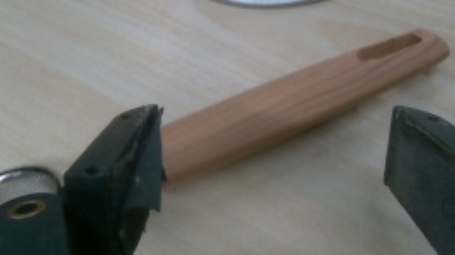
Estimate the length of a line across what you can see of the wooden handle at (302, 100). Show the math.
Actual size ≈ 1.9 cm
Endpoints: (292, 76), (313, 125)
Size in the image = sqrt((313 - 292)^2 + (125 - 76)^2) = 53 px
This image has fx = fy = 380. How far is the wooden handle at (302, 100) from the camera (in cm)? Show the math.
Depth = focal length * actual size / size in the image = 380 * 1.9 / 53 = 13.6 cm
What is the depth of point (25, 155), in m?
0.166
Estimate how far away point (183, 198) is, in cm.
14.3
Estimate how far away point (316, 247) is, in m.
0.127
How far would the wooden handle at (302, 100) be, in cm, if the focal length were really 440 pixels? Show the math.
Depth = focal length * actual size / size in the image = 440 * 1.9 / 53 = 15.8 cm
